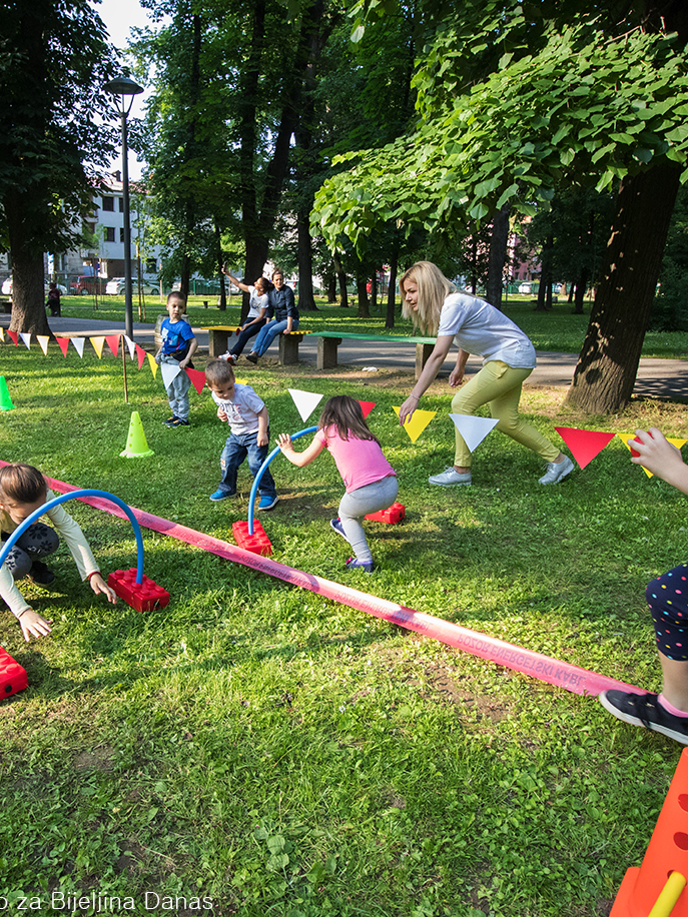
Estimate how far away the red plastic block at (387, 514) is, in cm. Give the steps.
Edges: (367, 520), (402, 504)
Physical span ~ 30.9 cm
Apparent span = sqrt((402 - 367)**2 + (520 - 504)**2) = 38 px
Focal length ~ 680 px
Depth = focal length * physical span / apparent span = 680 * 30.9 / 38 = 552.9 cm
